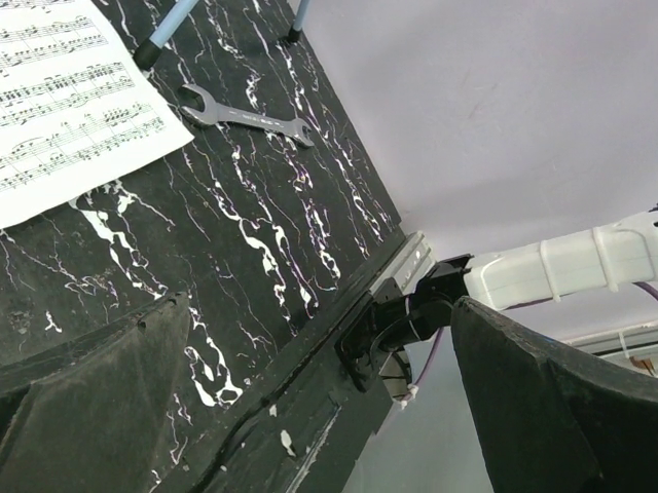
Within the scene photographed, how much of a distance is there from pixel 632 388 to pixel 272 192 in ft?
1.562

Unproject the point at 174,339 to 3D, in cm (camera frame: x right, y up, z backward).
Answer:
(-4.8, -2.9, -13.6)

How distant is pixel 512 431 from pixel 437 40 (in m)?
0.711

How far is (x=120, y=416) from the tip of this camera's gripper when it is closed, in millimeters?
69

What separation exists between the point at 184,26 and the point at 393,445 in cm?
55.1

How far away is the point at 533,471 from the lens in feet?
0.302

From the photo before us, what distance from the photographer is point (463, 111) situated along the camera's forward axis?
2.363ft

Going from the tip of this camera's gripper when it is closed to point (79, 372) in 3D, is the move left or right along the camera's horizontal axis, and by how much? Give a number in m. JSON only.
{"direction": "left", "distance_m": 0.044}

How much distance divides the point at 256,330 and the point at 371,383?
189 mm

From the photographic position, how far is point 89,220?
330 millimetres

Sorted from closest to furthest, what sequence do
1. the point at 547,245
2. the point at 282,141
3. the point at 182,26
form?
the point at 547,245
the point at 182,26
the point at 282,141

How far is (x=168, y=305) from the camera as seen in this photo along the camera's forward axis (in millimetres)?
133

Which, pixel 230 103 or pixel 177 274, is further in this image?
pixel 230 103

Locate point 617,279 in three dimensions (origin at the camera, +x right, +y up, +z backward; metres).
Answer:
(0.274, -0.032, -0.421)

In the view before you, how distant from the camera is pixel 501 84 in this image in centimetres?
68.4

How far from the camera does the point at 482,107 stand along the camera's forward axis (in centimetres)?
70.7

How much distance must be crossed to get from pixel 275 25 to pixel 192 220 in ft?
1.354

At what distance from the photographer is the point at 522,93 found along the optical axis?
677 millimetres

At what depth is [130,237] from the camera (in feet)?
1.158

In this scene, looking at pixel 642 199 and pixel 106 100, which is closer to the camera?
pixel 106 100

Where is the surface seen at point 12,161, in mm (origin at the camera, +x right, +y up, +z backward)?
(-214, 57, -296)

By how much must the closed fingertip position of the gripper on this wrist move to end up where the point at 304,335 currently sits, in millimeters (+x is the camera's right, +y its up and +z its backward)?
(-23, -78, -334)

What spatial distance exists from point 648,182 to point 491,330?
698 mm

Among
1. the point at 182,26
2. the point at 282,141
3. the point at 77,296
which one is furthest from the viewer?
the point at 282,141

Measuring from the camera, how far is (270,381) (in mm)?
422

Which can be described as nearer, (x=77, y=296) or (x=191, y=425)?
(x=77, y=296)

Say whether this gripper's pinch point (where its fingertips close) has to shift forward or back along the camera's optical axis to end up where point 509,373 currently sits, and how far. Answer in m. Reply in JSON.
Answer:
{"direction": "back", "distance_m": 0.045}
